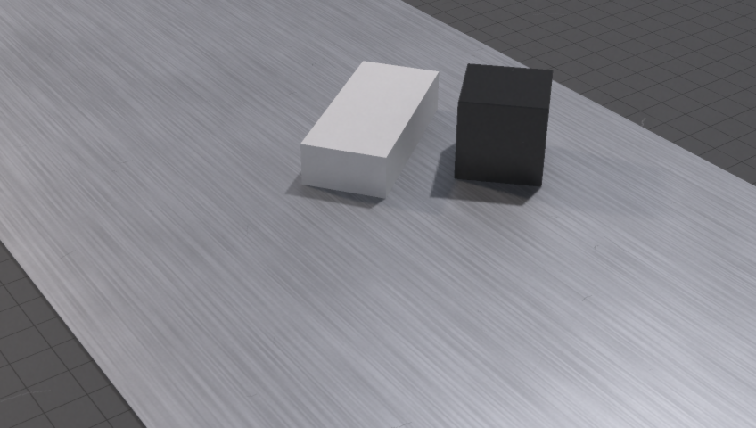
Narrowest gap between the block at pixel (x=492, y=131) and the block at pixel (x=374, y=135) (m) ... 0.017
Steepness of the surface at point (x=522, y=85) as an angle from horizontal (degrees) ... 0
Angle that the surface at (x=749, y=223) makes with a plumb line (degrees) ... 90
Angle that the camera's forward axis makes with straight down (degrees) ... 57
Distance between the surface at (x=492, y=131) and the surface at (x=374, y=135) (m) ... 0.045
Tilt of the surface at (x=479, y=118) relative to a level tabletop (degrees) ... 90
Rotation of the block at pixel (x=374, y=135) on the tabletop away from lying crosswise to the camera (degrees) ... 73
